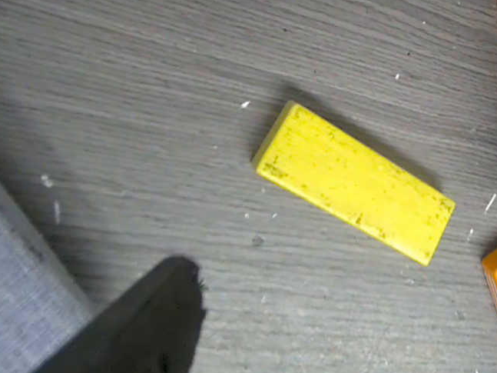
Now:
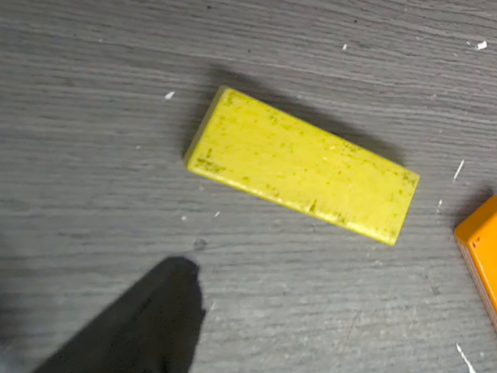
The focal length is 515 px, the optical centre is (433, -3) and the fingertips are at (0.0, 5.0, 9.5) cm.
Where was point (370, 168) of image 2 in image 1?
[412, 191]
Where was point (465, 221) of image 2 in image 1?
[493, 252]
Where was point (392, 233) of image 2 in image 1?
[426, 254]
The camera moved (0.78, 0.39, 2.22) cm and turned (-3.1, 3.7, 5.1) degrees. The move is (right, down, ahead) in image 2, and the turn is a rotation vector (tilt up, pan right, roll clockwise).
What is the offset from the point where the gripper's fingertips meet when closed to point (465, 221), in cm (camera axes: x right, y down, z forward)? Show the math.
Same point in image 1: (493, 252)
Lens distortion: small, but non-square pixels can throw off triangulation
Estimated depth ≈ 24.2 cm
Right of the camera ≈ 1.5 cm
Down from the camera ≈ 9.8 cm
From the fingertips = (right, down, depth) − fingertips = (1.5, 9.8, 24.2) − (0.0, 5.0, 9.5) = (1.5, 4.8, 14.7) cm
Between the fingers? no
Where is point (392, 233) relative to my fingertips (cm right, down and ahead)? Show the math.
Same point in image 1: (426, 254)
Lens distortion: small, but non-square pixels can throw off triangulation
Estimated depth ≈ 21.0 cm
Right of the camera ≈ -1.7 cm
Down from the camera ≈ 9.0 cm
From the fingertips = (right, down, depth) − fingertips = (-1.7, 9.0, 21.0) − (0.0, 5.0, 9.5) = (-1.7, 4.0, 11.5) cm
Between the fingers? no
